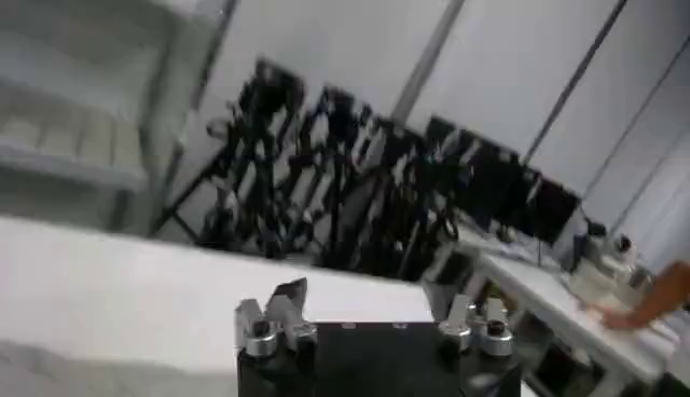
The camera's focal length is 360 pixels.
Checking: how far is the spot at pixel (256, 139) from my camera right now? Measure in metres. around 0.965 metres
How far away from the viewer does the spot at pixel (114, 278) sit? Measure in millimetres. around 358 millimetres
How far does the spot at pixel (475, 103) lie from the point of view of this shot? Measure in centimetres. around 207.4 centimetres
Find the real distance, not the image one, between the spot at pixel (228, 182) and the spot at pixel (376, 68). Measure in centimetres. around 99.6 centimetres
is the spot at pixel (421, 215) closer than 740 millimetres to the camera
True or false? false
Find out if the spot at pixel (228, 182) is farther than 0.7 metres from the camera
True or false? true
